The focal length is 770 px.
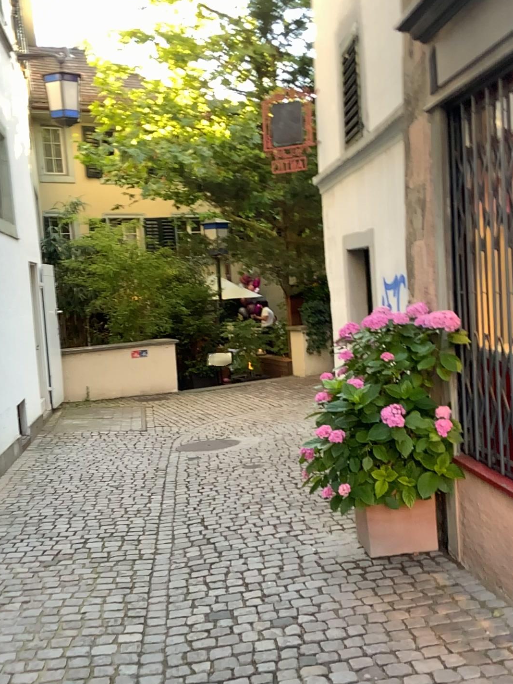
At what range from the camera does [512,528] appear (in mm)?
3181

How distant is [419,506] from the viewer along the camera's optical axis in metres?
3.91

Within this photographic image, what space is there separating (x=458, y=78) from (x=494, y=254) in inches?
30.1

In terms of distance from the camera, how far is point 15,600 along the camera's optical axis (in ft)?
12.5

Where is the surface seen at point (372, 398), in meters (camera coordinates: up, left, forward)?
(-0.29, -0.58, 3.82)

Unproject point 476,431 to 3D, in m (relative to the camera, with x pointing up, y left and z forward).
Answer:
(-0.42, -1.04, 3.56)

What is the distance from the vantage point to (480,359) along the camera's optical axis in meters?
3.49

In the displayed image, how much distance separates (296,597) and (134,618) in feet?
2.43

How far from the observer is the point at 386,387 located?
3831mm

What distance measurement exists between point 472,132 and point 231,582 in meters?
2.45

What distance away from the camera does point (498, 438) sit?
3.36 meters

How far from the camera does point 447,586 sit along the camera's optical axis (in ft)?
11.4

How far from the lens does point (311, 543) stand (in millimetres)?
4340

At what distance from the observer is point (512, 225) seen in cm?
306

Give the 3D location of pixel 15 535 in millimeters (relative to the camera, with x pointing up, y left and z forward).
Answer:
(-1231, 1527, 4936)
